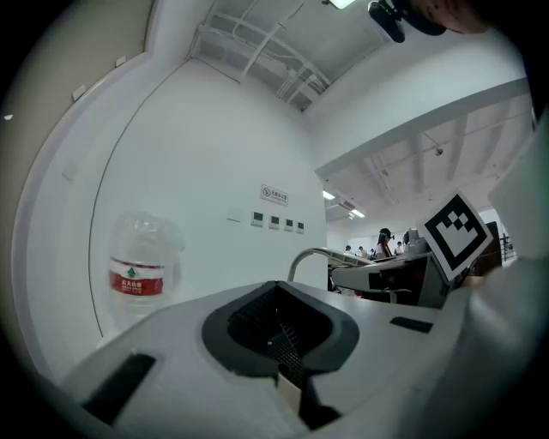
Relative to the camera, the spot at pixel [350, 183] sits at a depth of 151.5 inches.
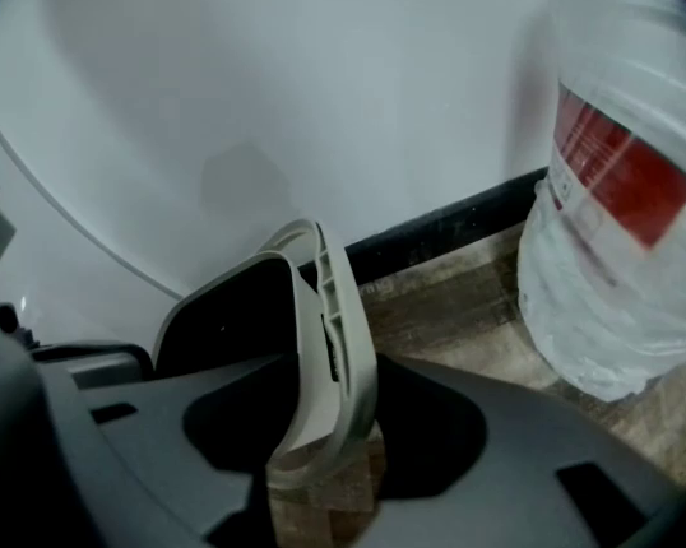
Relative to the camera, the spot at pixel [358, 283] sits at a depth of 14.2 inches.
